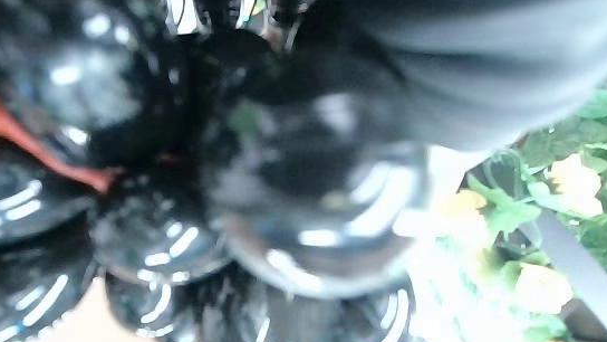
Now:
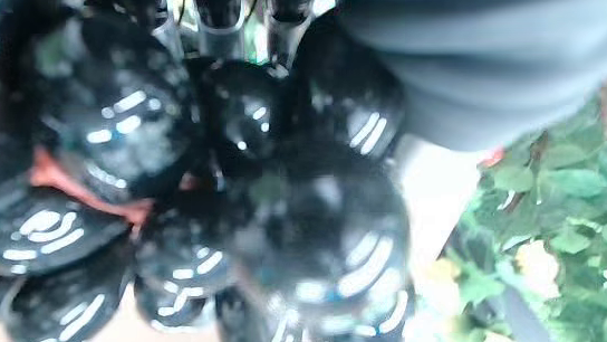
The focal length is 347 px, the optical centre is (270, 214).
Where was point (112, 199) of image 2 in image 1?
moved
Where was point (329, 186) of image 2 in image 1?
moved
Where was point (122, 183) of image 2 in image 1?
moved
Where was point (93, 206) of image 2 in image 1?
moved
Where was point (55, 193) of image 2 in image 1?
moved
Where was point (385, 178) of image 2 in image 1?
moved
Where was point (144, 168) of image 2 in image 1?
moved
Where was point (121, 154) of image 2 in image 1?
moved
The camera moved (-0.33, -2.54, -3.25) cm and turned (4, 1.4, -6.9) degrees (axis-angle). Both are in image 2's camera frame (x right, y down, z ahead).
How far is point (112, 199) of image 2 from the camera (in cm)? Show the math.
In image 1: it moved, so can't triangulate
Estimated depth ≈ 6.1 cm
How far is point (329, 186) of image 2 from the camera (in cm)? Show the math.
In image 1: it moved, so can't triangulate
Estimated depth ≈ 5.1 cm
